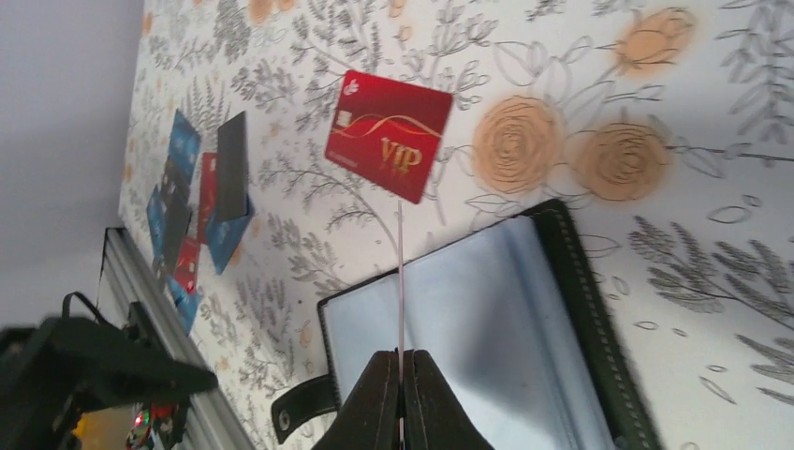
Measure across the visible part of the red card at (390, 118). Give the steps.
True size ≈ 5.3 cm
Endpoints: (374, 182), (399, 83)
Size in the image = sqrt((399 - 374)^2 + (182 - 83)^2) = 102 px
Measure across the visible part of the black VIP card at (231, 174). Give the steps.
True size ≈ 8.6 cm
Endpoints: (230, 219), (233, 117)
Size in the image = sqrt((233 - 230)^2 + (219 - 117)^2) = 102 px
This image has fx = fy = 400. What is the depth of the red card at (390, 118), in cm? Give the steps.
Depth = focal length * true size / size in the image = 400 * 5.3 / 102 = 20.8 cm
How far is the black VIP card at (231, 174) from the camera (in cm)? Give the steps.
Depth = focal length * true size / size in the image = 400 * 8.6 / 102 = 33.7 cm
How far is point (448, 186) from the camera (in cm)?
18.4
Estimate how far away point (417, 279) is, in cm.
18.4
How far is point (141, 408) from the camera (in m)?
0.417
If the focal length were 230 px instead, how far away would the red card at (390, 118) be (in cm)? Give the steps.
Depth = focal length * true size / size in the image = 230 * 5.3 / 102 = 12.0 cm
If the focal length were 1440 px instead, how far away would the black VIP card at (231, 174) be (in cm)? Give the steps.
Depth = focal length * true size / size in the image = 1440 * 8.6 / 102 = 121.4 cm
